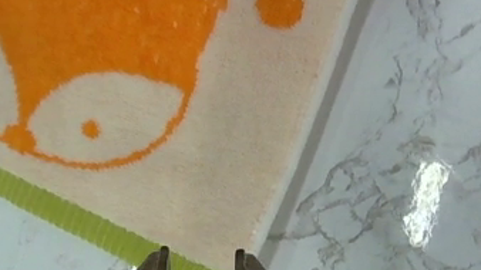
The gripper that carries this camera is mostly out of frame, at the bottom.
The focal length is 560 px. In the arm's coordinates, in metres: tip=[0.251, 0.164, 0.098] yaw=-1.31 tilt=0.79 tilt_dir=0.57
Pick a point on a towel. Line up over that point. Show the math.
Towel: at (94, 30)
Spot straight below the gripper: (265, 212)
Offset right in the picture ≈ -0.073 m
Offset up in the picture ≈ 0.076 m
Picture right, in the arm's axes = (cos(yaw), sin(yaw)) = (cos(-1.31), sin(-1.31)) = (0.258, -0.966)
Picture up, in the arm's axes = (-sin(yaw), cos(yaw)) = (0.966, 0.258)
Move = offset right × picture right + offset up × picture up = -0.073 × (0.258, -0.966) + 0.076 × (0.966, 0.258) = (0.055, 0.090) m
Goal = tip + move = (0.251, 0.164) + (0.055, 0.090) = (0.306, 0.254) m
Length of the move = √(0.055² + 0.090²) = 0.105 m
Lined up to begin with (within 0.02 m)? 0.105 ≥ 0.02, so no
